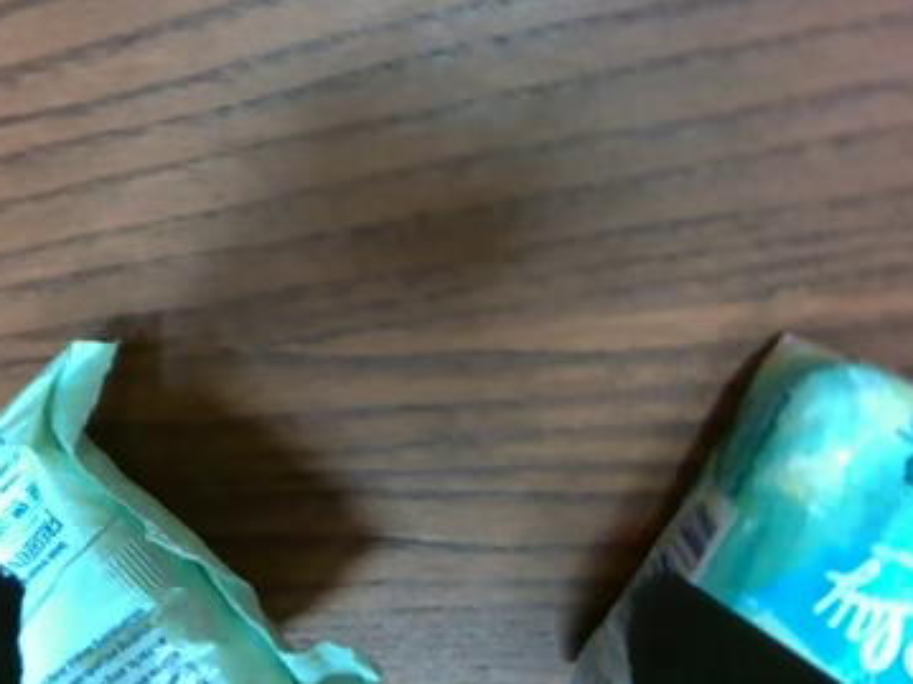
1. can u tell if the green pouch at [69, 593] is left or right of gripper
That's left.
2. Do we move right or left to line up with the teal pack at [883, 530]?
Right, judging by the image.
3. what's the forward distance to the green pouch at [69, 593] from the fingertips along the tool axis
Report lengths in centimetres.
2 cm forward.
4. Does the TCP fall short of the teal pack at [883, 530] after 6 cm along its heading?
No
